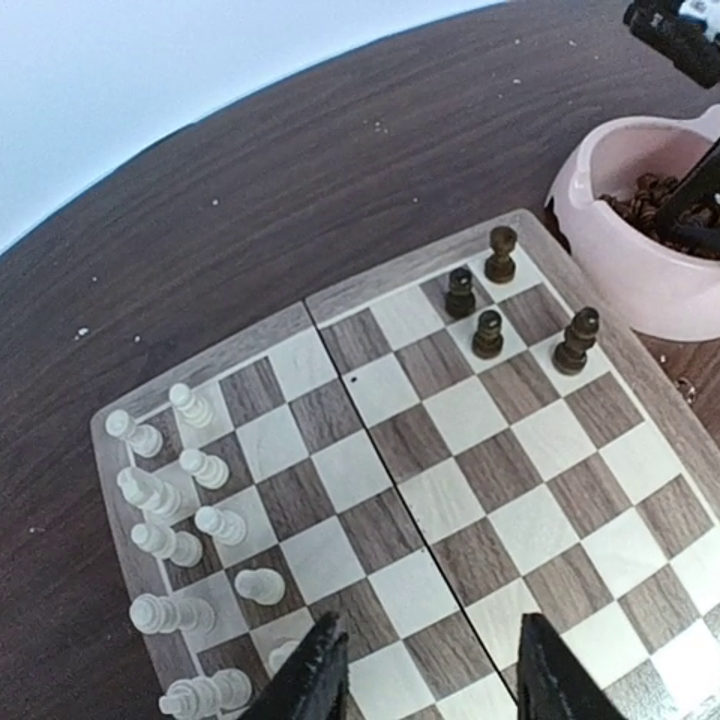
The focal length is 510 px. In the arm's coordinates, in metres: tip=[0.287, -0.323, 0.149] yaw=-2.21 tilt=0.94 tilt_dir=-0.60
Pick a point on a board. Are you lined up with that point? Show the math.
Board: at (453, 497)
Spot straight below the gripper: (448, 634)
Offset right in the image ~ 0.003 m
Offset up in the image ~ 0.060 m
Image right, in the arm's axes = (cos(yaw), sin(yaw)) = (cos(-2.21), sin(-2.21)) = (-0.597, -0.803)
Image up, in the arm's axes = (-sin(yaw), cos(yaw)) = (0.803, -0.597)
Move = offset right * image right + offset up * image up = 0.003 * (-0.597, -0.803) + 0.060 * (0.803, -0.597) = (0.046, -0.038) m
New position = tip + move = (0.287, -0.323) + (0.046, -0.038) = (0.333, -0.361) m
Length of the move = sqrt(0.046**2 + (-0.038)**2) = 0.060 m
Lined up (within 0.02 m)? 0.060 >= 0.02, so no
